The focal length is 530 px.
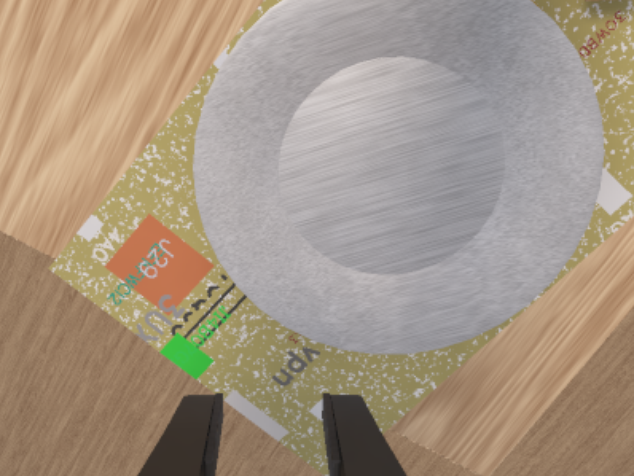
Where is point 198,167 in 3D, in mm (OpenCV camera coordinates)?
(-79, -47, 349)

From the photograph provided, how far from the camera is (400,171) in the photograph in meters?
0.368

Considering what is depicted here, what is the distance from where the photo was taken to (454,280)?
0.393m

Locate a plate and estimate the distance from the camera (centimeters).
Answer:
[399, 156], 36.4 centimeters

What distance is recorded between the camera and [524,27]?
0.323m

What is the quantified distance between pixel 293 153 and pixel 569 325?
0.243 metres

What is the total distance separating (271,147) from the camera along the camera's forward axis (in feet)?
1.176

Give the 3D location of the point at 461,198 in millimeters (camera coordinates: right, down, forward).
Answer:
(99, -29, 376)

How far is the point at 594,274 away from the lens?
0.403 meters

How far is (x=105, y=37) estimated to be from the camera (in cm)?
33.6

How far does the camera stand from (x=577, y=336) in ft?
1.384

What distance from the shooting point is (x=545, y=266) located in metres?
0.380
